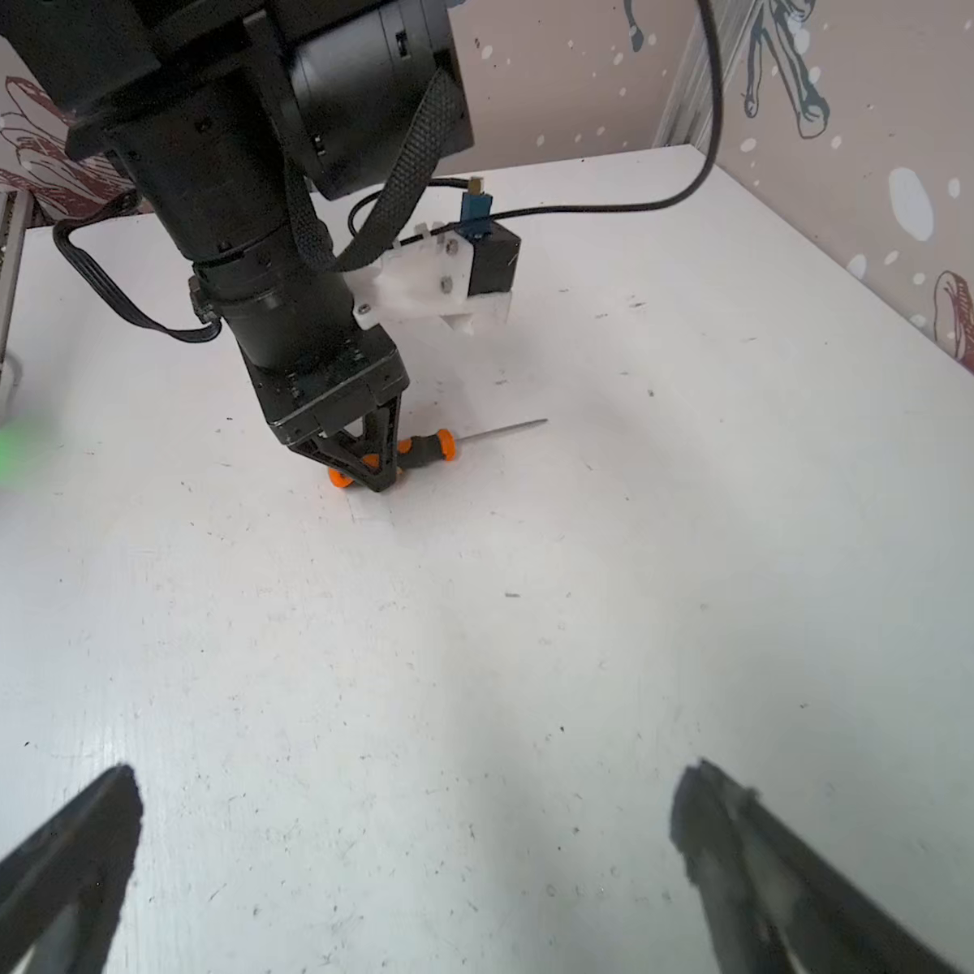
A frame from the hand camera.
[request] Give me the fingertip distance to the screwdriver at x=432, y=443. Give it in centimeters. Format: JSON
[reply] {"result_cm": 26.1}
